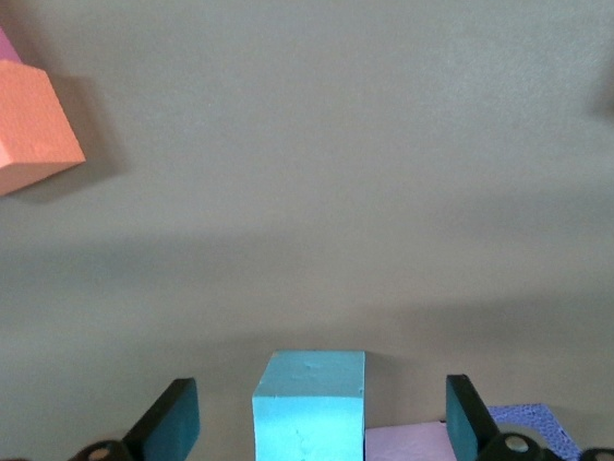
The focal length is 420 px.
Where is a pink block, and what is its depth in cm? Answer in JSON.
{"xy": [405, 456], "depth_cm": 26.4}
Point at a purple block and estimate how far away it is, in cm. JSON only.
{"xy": [531, 421], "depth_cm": 27.4}
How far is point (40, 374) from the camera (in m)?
0.30
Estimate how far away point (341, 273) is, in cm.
28.0
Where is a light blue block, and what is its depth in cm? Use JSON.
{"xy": [308, 414], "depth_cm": 23.1}
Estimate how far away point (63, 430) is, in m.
0.31
